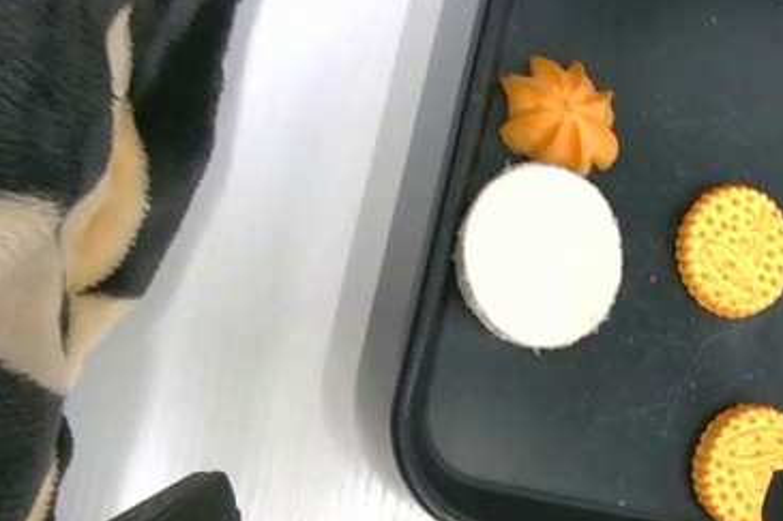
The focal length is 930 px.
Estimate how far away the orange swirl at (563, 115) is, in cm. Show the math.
Actual size ≈ 3.8 cm
Opposite edges: (507, 115), (614, 115)
Size in the image = 614 - 507 = 107 px
Distance from the camera = focal length · actual size / size in the image = 930 · 3.8 / 107 = 33.0 cm
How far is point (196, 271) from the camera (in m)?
0.283
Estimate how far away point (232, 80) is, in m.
0.285
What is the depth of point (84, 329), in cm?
21.9
